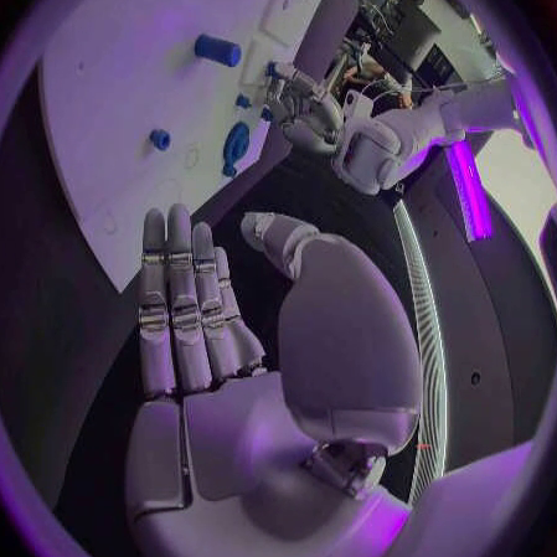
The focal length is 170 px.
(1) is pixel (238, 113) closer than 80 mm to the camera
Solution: No.
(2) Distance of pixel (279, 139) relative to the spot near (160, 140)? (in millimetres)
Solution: Approximately 484 mm.
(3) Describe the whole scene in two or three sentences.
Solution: A pale robotic hand with its fingers extended fills the foreground, seen through a wide, round lens with purple lighting. Beyond it, a second robotic hand and arm reach toward a white surface with several blue parts on it. The floor and surroundings are mostly dark, with a glowing purple strip at the right.
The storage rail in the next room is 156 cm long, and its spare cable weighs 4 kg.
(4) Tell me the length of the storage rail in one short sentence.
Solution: The storage rail is 156 cm long.
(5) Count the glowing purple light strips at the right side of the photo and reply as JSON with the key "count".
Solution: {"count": 1}
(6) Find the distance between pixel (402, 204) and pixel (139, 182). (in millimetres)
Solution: Approximately 3171 mm.
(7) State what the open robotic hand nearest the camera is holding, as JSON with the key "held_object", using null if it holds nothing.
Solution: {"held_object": null}
